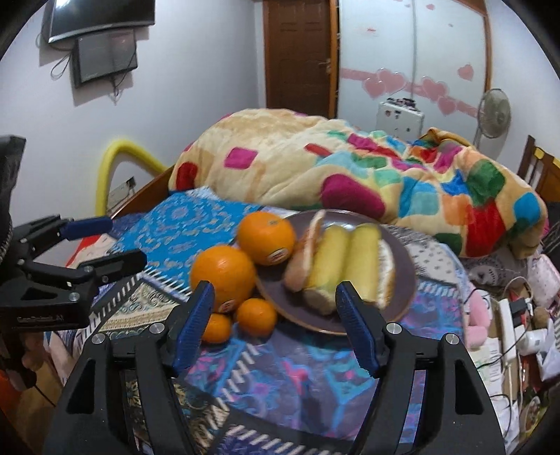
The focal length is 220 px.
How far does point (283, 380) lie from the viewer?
15.3cm

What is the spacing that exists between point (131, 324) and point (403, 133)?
1.782 metres

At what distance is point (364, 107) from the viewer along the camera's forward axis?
1.595m

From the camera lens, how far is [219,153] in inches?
25.37

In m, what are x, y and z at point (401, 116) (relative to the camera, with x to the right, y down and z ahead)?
(0.943, -0.854, 1.225)

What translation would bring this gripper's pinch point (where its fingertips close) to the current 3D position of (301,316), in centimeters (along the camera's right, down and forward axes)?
(2.4, 4.0, 5.8)

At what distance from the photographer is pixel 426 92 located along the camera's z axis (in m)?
1.233

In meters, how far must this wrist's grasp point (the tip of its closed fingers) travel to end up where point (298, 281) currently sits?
0.068

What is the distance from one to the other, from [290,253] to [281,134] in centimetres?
62.8

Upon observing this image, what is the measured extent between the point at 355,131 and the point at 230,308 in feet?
3.192

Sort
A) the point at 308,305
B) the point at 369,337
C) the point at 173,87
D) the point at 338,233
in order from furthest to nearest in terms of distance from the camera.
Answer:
the point at 173,87, the point at 338,233, the point at 308,305, the point at 369,337

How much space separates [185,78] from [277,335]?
1791 mm

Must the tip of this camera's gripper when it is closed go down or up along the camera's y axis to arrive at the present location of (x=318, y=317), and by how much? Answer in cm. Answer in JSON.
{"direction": "down", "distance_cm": 4.4}

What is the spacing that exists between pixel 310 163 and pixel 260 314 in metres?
0.472

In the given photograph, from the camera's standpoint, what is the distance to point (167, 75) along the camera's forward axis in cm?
108.3

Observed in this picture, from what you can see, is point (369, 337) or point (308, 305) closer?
point (369, 337)

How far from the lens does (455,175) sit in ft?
1.704

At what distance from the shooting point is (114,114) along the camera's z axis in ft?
2.771

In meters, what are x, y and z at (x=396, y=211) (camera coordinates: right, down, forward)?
(0.288, -0.049, 0.451)

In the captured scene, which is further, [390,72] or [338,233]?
[390,72]

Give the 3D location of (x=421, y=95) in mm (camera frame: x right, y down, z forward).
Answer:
(1288, -1192, 1269)

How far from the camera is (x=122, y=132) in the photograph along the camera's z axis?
94.7 centimetres

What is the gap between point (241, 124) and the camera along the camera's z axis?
694 millimetres

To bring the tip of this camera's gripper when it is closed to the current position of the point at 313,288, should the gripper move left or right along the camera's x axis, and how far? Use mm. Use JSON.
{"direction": "right", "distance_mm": 34}

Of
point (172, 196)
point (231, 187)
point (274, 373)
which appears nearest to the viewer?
point (274, 373)

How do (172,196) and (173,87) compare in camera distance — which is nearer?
(172,196)

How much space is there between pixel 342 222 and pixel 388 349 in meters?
0.252
